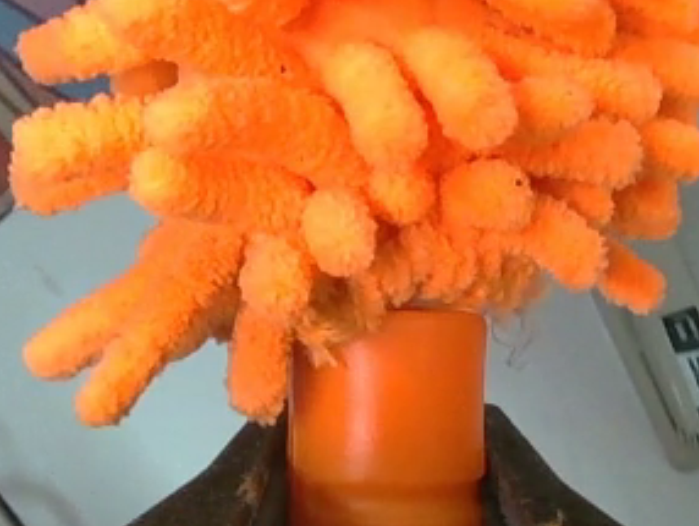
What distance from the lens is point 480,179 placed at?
0.325 ft

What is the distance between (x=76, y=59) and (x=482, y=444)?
0.063m

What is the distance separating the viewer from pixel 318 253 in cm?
9.7

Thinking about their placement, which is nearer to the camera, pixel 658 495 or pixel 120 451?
pixel 658 495

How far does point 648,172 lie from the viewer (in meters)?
0.117

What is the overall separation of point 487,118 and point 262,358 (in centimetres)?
3.6

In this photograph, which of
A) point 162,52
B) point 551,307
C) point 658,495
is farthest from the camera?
point 551,307

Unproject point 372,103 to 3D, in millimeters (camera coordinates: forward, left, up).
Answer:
(94, -2, 15)

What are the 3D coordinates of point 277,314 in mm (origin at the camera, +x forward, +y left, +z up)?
(97, 7, -5)

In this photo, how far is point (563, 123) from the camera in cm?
9.9

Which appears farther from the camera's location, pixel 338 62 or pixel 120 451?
pixel 120 451

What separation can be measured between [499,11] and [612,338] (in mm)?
297

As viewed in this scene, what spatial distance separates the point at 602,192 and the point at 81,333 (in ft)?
0.199

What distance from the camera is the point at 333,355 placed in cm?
10.8

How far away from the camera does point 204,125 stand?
92 mm

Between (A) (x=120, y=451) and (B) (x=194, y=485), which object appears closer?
(B) (x=194, y=485)

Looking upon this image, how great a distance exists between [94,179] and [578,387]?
0.975 ft

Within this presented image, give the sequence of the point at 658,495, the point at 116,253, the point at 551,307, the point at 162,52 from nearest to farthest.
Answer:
the point at 162,52, the point at 658,495, the point at 551,307, the point at 116,253

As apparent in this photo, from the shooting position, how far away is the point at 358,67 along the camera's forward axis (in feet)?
0.316

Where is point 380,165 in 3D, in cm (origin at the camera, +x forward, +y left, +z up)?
(9.5, -0.3, 0.9)

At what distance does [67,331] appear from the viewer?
0.361ft

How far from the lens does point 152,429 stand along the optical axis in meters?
0.406
